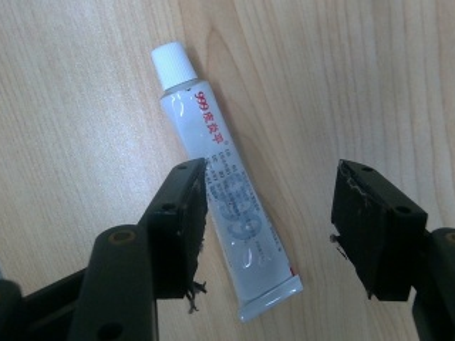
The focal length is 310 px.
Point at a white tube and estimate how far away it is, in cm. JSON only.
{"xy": [223, 176], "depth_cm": 12.9}
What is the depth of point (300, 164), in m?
0.148
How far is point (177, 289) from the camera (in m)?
0.076
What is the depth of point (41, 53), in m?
0.132
